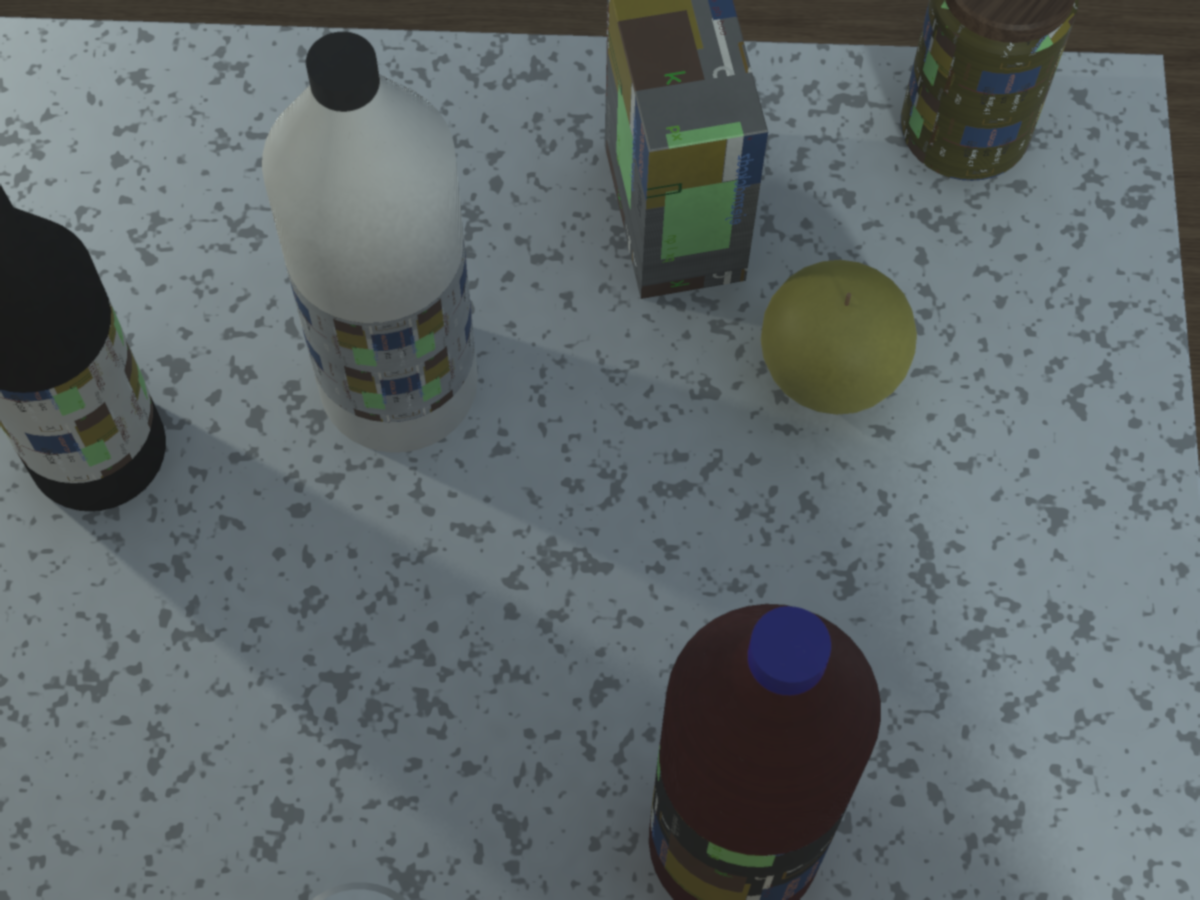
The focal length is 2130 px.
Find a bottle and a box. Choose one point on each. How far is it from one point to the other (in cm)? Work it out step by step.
Bottle: at (374, 249), depth ≈ 96.1 cm
Box: at (683, 141), depth ≈ 106.3 cm
Gap in the image plane ≈ 15.7 cm
Depth gap = 106.3 - 96.1 = 10.2 cm
Distance = sqrt(gap in the image plane^2 + depth gap^2) = sqrt(15.7^2 + 10.2^2) = 18.7 cm
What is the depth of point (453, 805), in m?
1.088
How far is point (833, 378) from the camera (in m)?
1.121
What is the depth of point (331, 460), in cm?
116.5
